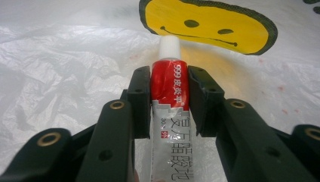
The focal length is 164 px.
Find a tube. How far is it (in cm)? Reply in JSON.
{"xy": [167, 98], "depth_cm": 9.3}
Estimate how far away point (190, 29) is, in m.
0.140
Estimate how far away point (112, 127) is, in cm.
6.1
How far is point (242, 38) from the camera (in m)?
0.139
